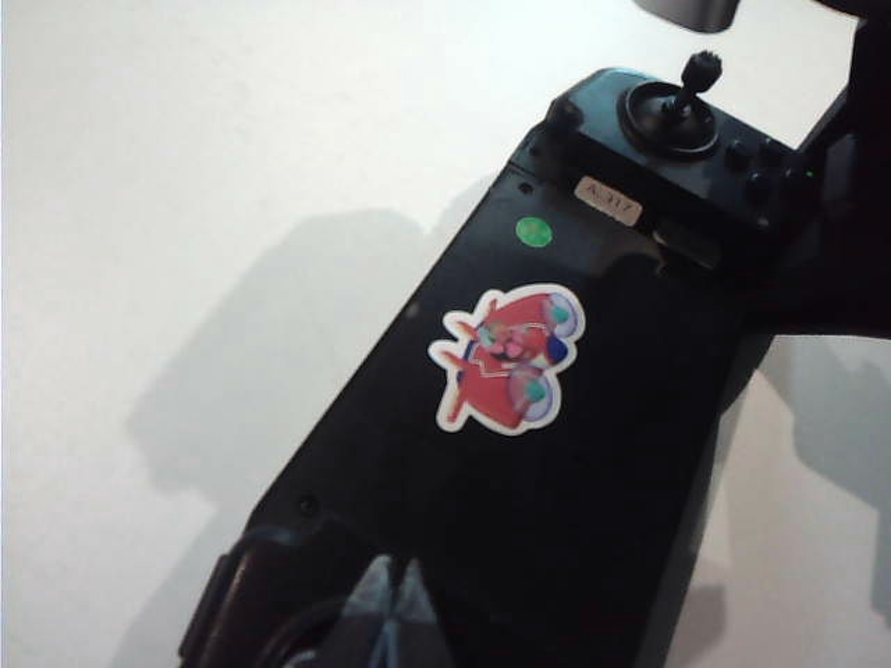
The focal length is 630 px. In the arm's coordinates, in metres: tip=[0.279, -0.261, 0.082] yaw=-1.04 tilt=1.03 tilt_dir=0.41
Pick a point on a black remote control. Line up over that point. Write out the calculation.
Black remote control: pixel (518, 441)
Spot straight below the gripper: (360, 623)
Error right in the picture: about 0.029 m
Error up in the picture: about 0.036 m
Picture right, in the arm's axes = (cos(yaw), sin(yaw)) = (cos(-1.04), sin(-1.04)) = (0.506, -0.862)
Picture up, in the arm's axes = (-sin(yaw), cos(yaw)) = (0.862, 0.506)
Move = error right * picture right + error up * picture up = 0.029 * (0.506, -0.862) + 0.036 * (0.862, 0.506) = (0.046, -0.007) m
Goal = tip + move = (0.279, -0.261) + (0.046, -0.007) = (0.325, -0.268) m
Length of the move = sqrt(0.046^2 + (-0.007)^2) = 0.047 m
Lined up before moving (within 0.02 m)? 0.047 >= 0.02, so no
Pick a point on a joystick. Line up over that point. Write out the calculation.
Joystick: pixel (663, 114)
Spot straight below the gripper: (360, 623)
Error right in the picture: about 0.072 m
Error up in the picture: about 0.136 m
Picture right, in the arm's axes = (cos(yaw), sin(yaw)) = (cos(-1.04), sin(-1.04)) = (0.506, -0.862)
Picture up, in the arm's axes = (-sin(yaw), cos(yaw)) = (0.862, 0.506)
Move = error right * picture right + error up * picture up = 0.072 * (0.506, -0.862) + 0.136 * (0.862, 0.506) = (0.154, 0.007) m
Goal = tip + move = (0.279, -0.261) + (0.154, 0.007) = (0.433, -0.254) m
Length of the move = sqrt(0.154^2 + 0.007^2) = 0.154 m
Lined up before moving (within 0.02 m)? 0.154 >= 0.02, so no
